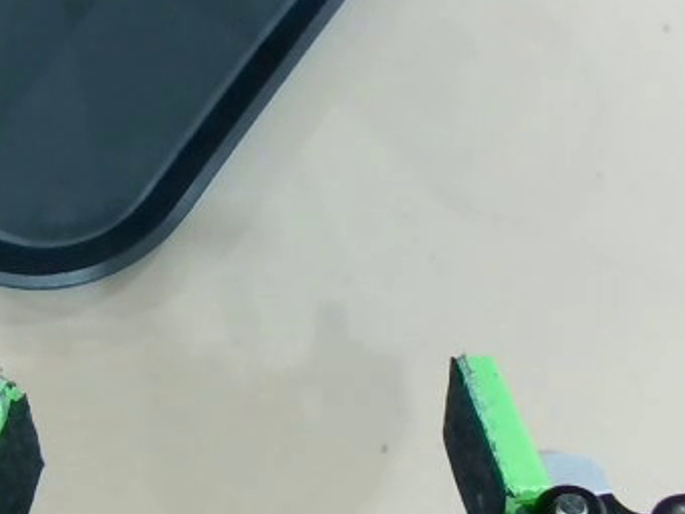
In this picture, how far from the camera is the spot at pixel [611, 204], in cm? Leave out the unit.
30.2
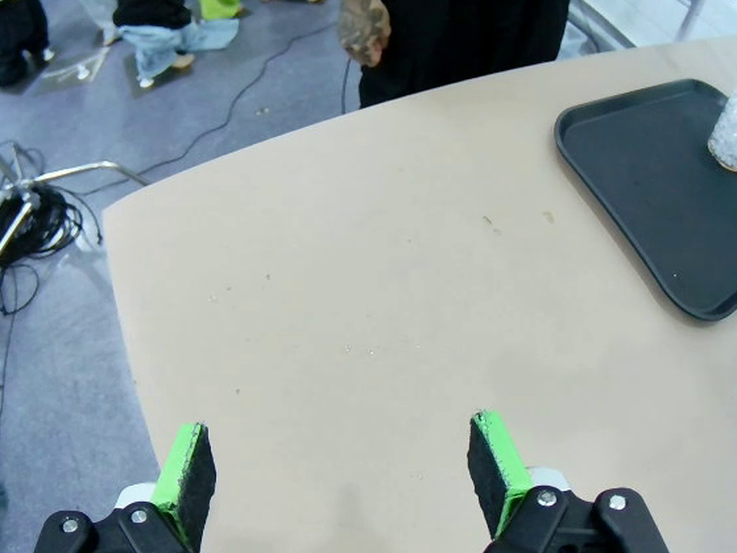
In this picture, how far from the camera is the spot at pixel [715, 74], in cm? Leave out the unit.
52.1
